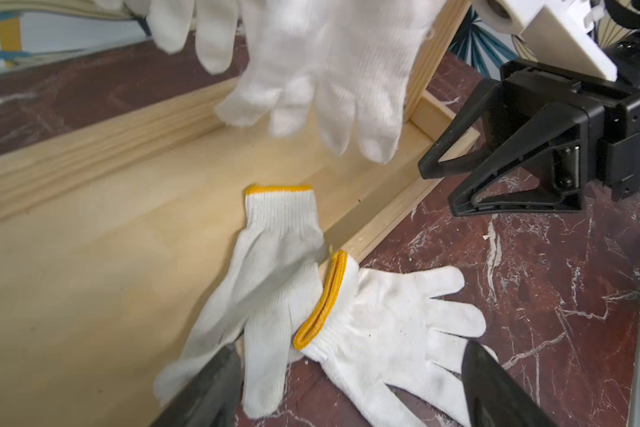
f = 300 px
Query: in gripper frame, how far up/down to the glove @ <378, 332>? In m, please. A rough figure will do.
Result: down by 0.15
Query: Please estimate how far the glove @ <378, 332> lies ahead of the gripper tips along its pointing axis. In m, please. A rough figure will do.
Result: 0.13
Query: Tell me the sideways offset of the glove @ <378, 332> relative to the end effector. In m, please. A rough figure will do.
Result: right by 0.03
